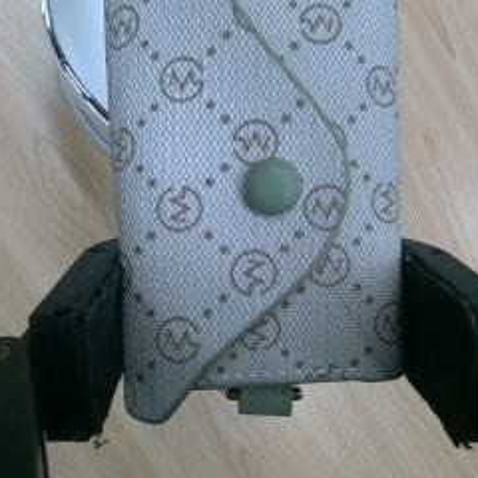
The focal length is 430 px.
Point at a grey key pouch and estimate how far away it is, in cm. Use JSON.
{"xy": [255, 200], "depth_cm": 8.1}
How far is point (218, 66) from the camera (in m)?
0.08
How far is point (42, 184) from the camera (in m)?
0.23
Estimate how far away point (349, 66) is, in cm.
8.3
